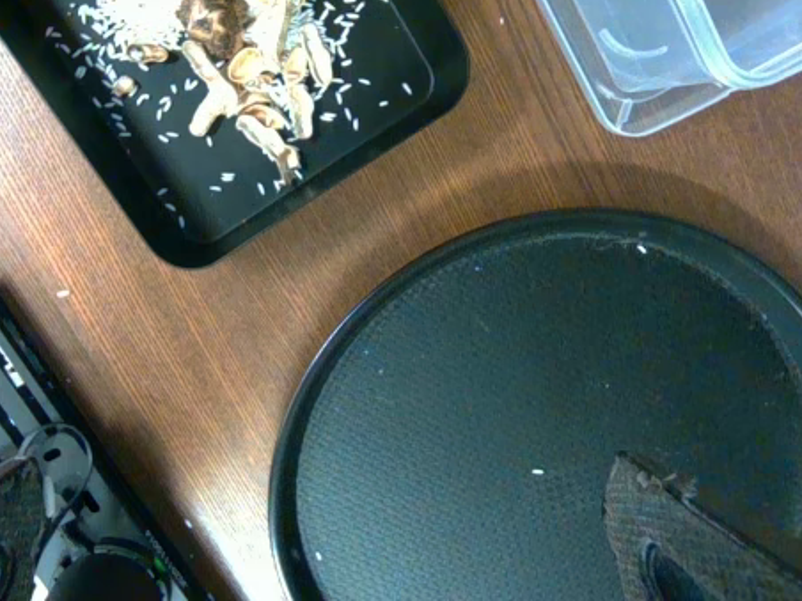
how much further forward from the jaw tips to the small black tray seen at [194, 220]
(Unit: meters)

The axial distance from the jaws to the small black tray seen at [194, 220] is 0.243 meters.

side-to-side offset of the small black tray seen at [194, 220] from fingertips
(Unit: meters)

With respect to the gripper tips, the lateral displacement of the small black tray seen at [194, 220] is 0.079 meters left.

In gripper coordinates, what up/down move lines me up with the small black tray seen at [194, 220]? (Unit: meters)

In the gripper's own frame, the vertical correction needed to align with the small black tray seen at [194, 220] is 0.042 meters down.

